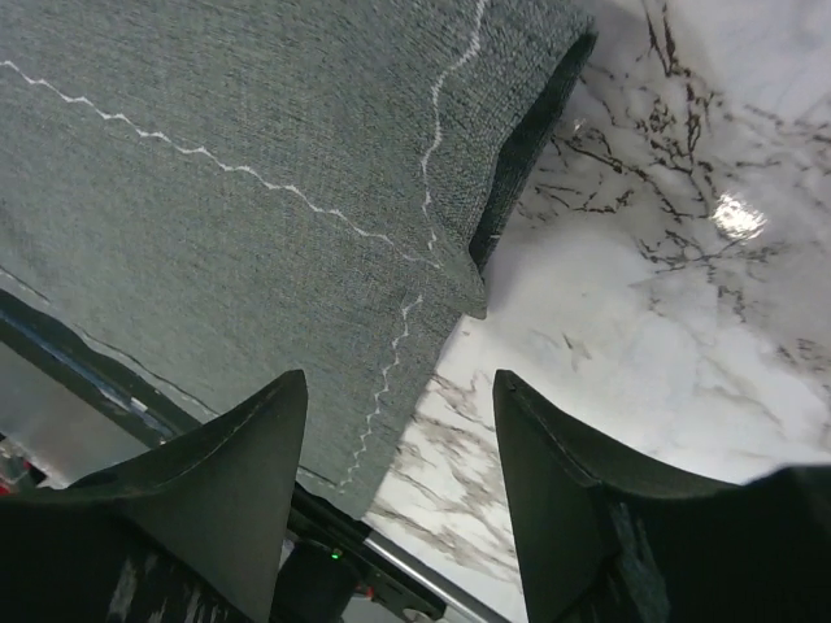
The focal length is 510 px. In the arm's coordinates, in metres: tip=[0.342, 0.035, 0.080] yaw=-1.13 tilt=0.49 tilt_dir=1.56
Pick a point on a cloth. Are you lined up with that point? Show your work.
Cloth: pixel (252, 191)
Where the gripper would land: (472, 275)
Gap right in the image ~ -0.104 m
Gap up in the image ~ 0.015 m
Image right, in the arm's axes = (cos(yaw), sin(yaw)) = (cos(-1.13), sin(-1.13)) = (0.427, -0.904)
Image up, in the arm's axes = (-sin(yaw), cos(yaw)) = (0.904, 0.427)
Move = gap right * image right + gap up * image up = -0.104 * (0.427, -0.904) + 0.015 * (0.904, 0.427) = (-0.031, 0.100) m
New position = tip + move = (0.342, 0.035) + (-0.031, 0.100) = (0.311, 0.135) m
Length of the move = sqrt((-0.031)**2 + 0.100**2) = 0.105 m
Lined up (within 0.02 m)? 0.105 >= 0.02, so no
